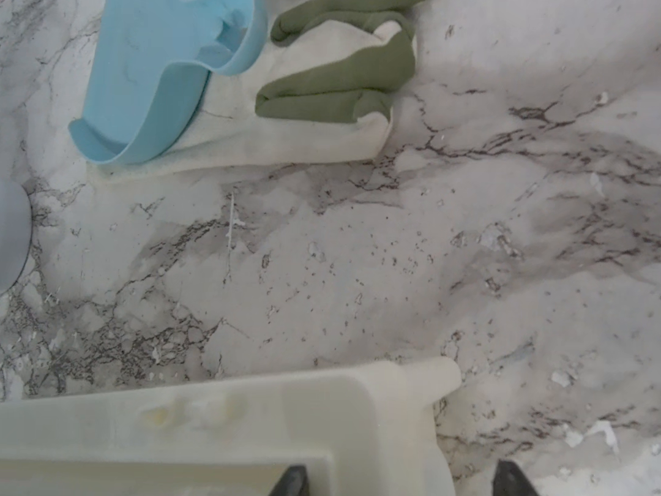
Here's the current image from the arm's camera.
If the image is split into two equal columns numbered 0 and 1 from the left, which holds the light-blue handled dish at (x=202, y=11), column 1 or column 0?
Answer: column 0
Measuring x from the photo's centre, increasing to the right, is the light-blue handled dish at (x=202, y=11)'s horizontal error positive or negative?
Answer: negative
